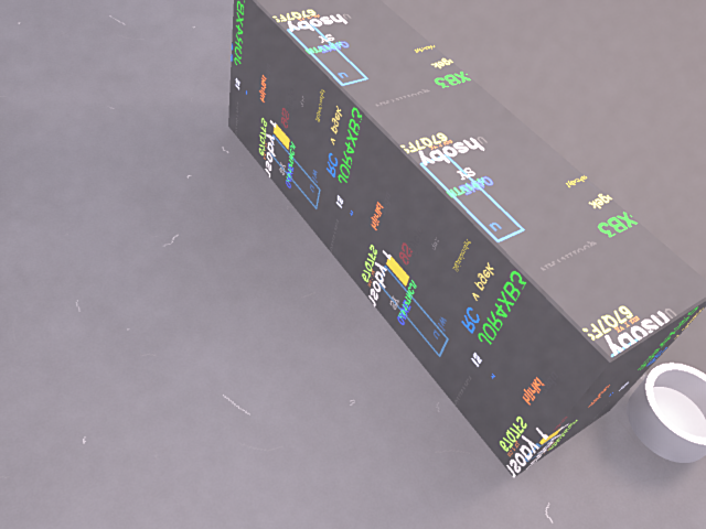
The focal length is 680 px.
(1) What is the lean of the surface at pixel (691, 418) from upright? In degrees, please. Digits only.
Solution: 90
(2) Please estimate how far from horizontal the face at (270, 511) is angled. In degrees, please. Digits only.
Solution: 0
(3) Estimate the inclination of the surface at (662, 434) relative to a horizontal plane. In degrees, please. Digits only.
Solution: 89
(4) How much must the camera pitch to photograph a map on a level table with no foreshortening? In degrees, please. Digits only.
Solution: 42
